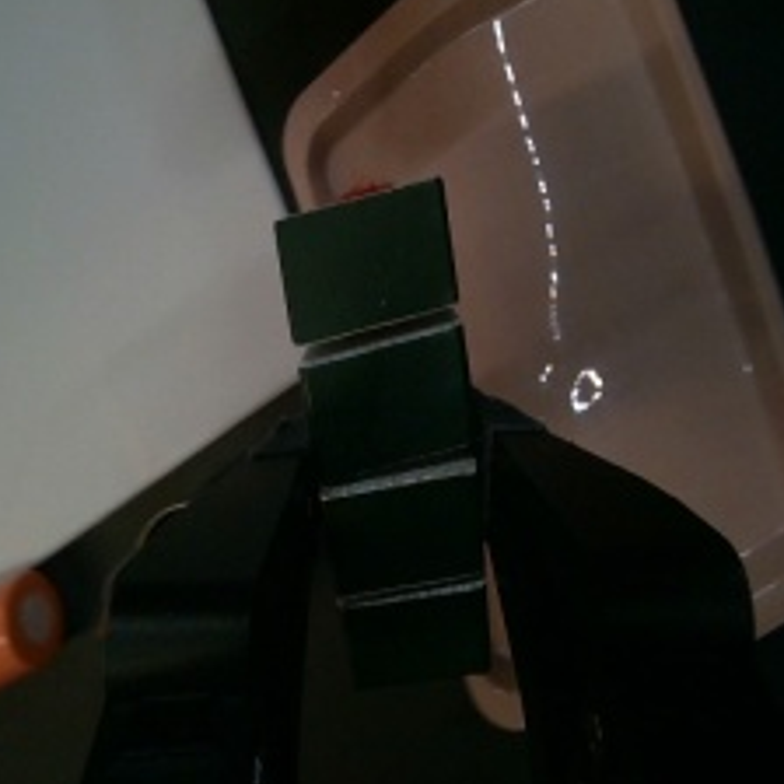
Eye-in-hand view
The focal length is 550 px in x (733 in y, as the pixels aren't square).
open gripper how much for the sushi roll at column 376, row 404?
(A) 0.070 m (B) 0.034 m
(B)

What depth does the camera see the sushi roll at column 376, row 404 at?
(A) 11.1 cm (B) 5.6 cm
(A)

